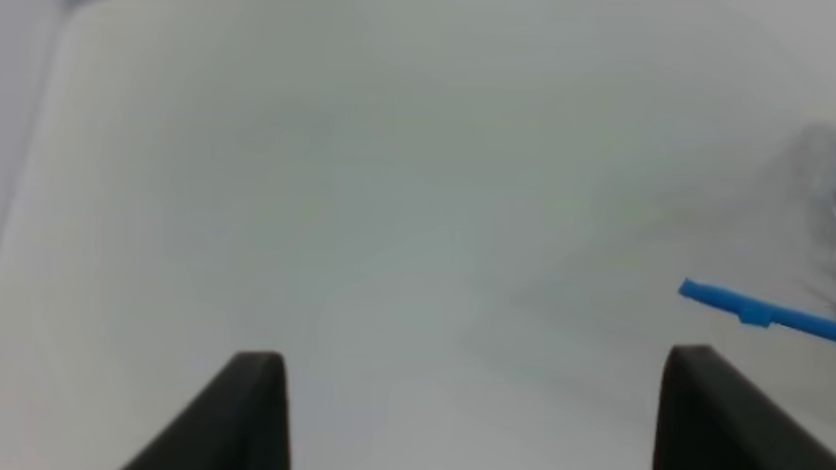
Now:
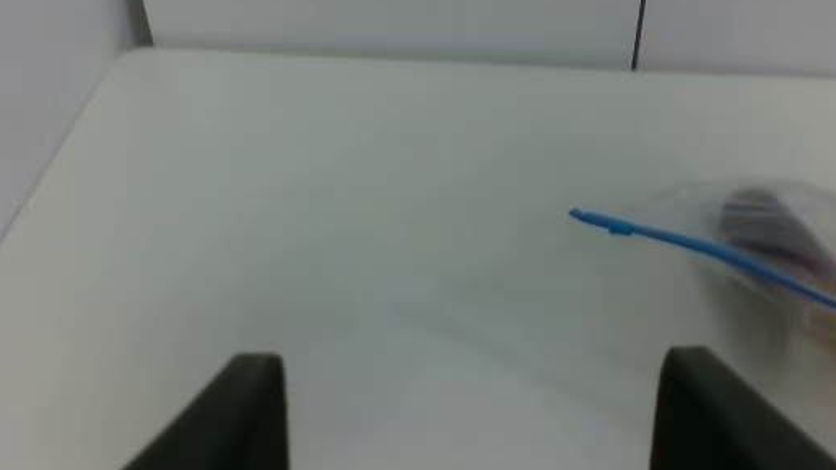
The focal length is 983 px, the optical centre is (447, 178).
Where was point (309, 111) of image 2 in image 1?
[316, 71]
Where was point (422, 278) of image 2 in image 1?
[497, 321]
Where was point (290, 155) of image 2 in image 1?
[303, 144]
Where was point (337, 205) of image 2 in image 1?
[374, 217]
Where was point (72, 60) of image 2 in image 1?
[10, 50]
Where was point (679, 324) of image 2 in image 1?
[831, 352]
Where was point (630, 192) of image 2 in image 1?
[737, 146]
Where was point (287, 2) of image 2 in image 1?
out of view
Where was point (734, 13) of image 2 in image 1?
out of view
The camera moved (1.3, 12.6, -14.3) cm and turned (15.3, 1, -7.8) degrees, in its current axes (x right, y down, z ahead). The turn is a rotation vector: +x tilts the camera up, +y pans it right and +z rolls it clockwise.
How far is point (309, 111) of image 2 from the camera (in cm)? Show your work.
Same point in image 1: (316, 71)
Lens distortion: small
With the camera's turn undone = (316, 71) rotated by (-15.3, -1, 7.8) degrees = (296, 316)
Disparity in y = 316 - 111 = 205 px
Pixels from centre = 316 - 178 = 138 px
Depth = (focal length * move down - pixels from centre * move ahead) / disparity = (983 * 12.6 - 138 * (-14.3)) / 205 = (12385.8 - (-1973.4)) / 205 = 14359.2 / 205 = 70.0 cm
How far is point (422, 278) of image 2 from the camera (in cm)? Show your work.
Same point in image 1: (497, 321)
Lens distortion: small
With the camera's turn undone = (497, 321) rotated by (-15.3, -1, 7.8) degrees = (443, 611)
Disparity in y = 611 - 278 = 333 px
Pixels from centre = 611 - 178 = 433 px
Depth = (focal length * move down - pixels from centre * move ahead) / disparity = (983 * 12.6 - 433 * (-14.3)) / 333 = (12385.8 - (-6191.9)) / 333 = 18577.7 / 333 = 55.8 cm
